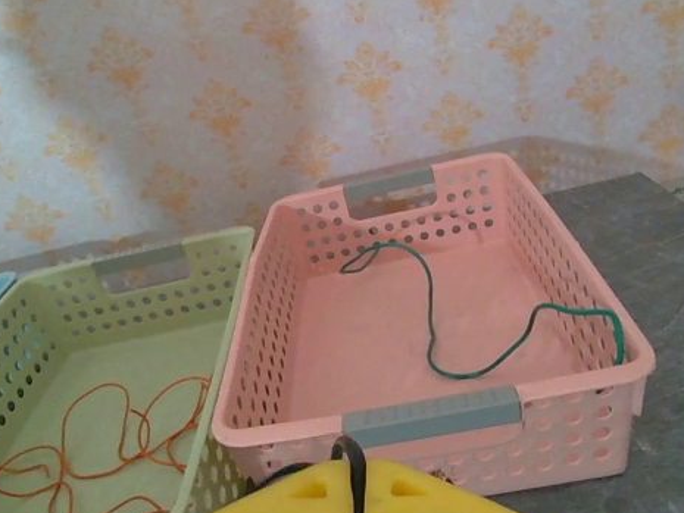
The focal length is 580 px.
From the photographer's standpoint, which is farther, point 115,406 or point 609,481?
point 115,406

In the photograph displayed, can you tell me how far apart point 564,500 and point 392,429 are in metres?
0.110

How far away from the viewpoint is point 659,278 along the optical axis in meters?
0.427

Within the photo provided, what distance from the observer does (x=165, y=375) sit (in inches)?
18.11

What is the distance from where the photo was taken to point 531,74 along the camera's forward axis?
54.2 cm

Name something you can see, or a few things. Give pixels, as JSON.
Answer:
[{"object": "dark green cable", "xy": [484, 371]}]

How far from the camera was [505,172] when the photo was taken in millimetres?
482

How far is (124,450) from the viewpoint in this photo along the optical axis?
395 millimetres

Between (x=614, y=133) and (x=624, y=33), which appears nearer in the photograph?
(x=624, y=33)

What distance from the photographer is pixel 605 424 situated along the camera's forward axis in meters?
0.267

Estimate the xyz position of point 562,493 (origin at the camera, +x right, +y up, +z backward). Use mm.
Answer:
(116, -124, -293)

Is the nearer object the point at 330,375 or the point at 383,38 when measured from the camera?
the point at 330,375

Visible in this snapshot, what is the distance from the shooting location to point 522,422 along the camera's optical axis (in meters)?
0.263

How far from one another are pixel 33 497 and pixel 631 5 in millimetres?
623

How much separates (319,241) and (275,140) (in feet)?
0.368

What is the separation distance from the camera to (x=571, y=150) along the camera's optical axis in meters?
0.578

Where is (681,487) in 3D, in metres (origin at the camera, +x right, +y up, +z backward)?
(0.172, -0.117, -0.280)

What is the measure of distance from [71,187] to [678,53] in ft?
1.967
